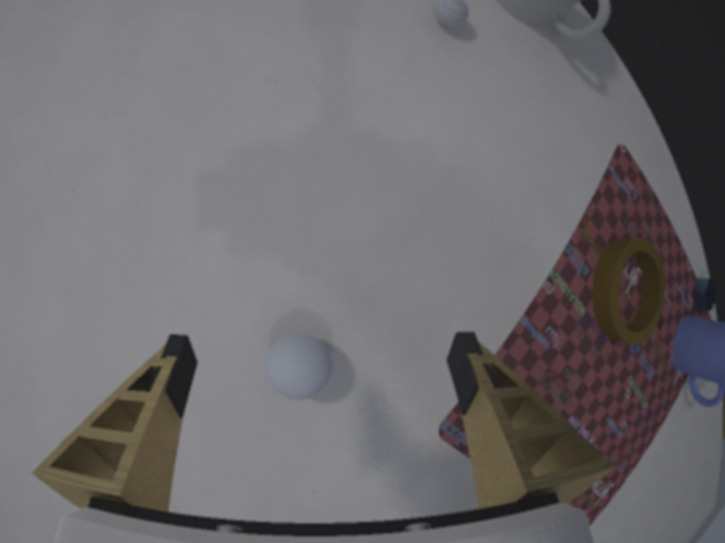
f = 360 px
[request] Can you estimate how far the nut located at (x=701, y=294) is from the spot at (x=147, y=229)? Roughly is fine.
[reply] 58 cm
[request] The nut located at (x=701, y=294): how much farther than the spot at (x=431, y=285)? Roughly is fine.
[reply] 6 cm
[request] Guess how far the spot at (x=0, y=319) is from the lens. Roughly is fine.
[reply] 19 cm
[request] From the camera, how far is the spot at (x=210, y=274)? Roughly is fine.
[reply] 23 cm
